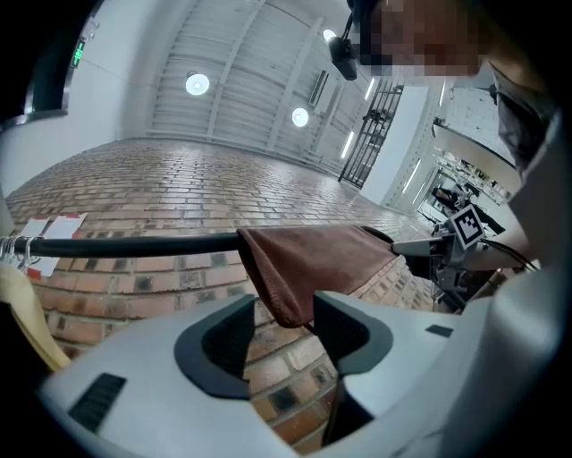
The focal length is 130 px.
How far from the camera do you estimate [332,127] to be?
4.41 m

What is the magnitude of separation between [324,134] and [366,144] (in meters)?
1.98

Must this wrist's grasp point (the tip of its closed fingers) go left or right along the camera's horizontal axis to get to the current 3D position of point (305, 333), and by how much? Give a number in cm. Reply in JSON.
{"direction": "right", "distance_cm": 4.0}

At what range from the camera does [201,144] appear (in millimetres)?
2227

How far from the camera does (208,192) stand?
666 millimetres

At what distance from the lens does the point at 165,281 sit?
24.7cm

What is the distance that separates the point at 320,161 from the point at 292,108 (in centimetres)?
229.9

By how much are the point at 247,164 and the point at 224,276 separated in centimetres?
161.8

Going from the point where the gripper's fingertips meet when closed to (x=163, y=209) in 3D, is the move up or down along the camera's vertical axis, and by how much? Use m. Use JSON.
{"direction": "up", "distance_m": 0.119}

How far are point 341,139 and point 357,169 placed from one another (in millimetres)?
2519

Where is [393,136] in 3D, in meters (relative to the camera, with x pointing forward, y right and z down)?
(2.319, 2.574, -2.129)

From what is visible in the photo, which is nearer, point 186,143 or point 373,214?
point 373,214

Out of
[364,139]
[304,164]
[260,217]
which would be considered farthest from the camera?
[304,164]

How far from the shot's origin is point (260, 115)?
10.976 feet

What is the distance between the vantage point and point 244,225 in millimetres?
535

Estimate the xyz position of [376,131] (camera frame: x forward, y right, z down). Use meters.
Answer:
(2.814, 2.504, -2.577)

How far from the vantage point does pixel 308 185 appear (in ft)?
5.43

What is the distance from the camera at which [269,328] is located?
0.26 meters

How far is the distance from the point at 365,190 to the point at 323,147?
2.84 meters

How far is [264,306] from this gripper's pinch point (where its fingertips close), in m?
0.24

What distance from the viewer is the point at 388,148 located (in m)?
2.49

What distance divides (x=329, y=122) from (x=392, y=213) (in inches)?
154.36

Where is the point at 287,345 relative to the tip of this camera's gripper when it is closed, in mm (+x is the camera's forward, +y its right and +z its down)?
(124, -3, 205)

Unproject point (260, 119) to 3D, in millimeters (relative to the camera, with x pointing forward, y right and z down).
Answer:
(3412, -740, -3225)

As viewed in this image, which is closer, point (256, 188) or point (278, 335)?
point (278, 335)

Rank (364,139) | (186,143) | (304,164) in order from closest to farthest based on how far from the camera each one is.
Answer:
1. (186,143)
2. (364,139)
3. (304,164)

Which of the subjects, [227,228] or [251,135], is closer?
[227,228]
